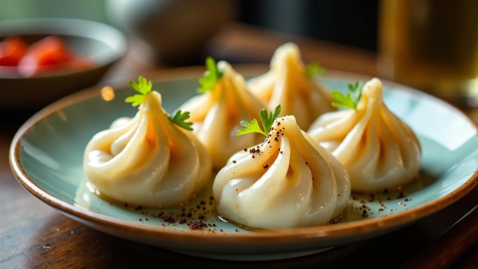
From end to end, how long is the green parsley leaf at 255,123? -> Estimated 22 millimeters.
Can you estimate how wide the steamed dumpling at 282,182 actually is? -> About 59 millimeters.
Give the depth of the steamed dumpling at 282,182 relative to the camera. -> The steamed dumpling at 282,182 sits about 329 millimeters away.
